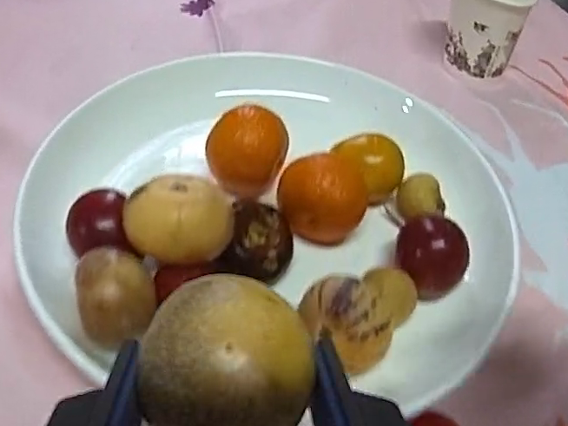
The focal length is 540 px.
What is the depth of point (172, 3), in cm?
44.3
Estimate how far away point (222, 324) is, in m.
0.10
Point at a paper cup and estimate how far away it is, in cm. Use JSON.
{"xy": [487, 15], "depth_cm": 34.2}
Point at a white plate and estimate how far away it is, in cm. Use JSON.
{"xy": [145, 128], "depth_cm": 32.0}
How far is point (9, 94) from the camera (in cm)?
35.3
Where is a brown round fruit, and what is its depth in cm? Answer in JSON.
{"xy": [227, 368], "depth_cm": 9.9}
